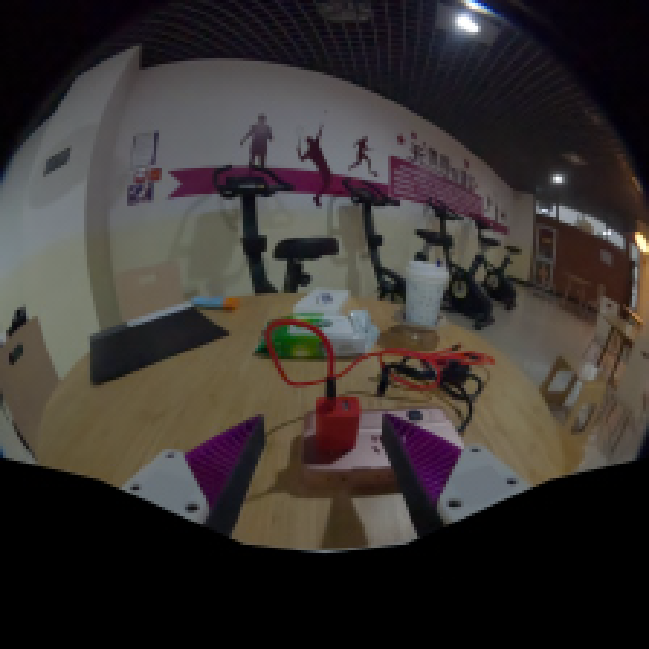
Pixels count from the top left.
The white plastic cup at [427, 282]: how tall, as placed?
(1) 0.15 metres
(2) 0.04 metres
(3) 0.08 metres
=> 1
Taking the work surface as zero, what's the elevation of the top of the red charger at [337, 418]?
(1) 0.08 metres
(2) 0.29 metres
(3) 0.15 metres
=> 1
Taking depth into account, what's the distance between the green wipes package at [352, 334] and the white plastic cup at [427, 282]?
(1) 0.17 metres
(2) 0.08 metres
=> 1
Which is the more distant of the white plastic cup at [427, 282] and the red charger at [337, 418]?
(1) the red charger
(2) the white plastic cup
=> 2
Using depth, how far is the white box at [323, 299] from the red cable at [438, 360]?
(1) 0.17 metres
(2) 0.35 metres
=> 2
